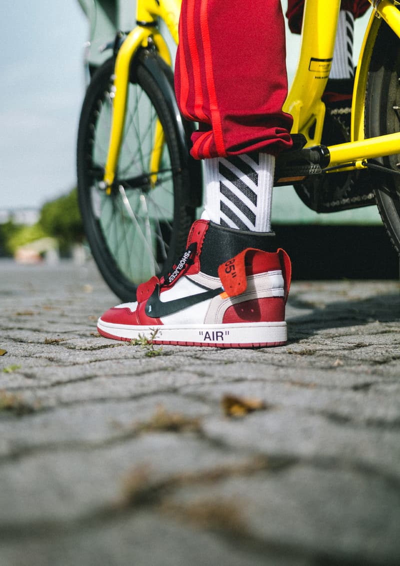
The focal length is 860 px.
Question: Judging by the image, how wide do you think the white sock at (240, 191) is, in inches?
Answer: 4.3 inches

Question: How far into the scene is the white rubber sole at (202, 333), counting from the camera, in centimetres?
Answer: 141.7 centimetres

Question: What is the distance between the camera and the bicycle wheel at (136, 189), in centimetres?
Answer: 195.6 centimetres

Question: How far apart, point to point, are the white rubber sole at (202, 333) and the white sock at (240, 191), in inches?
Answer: 9.5 inches

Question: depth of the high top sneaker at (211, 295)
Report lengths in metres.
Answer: 1.423 metres

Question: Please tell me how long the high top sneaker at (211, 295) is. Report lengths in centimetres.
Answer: 33.0 centimetres

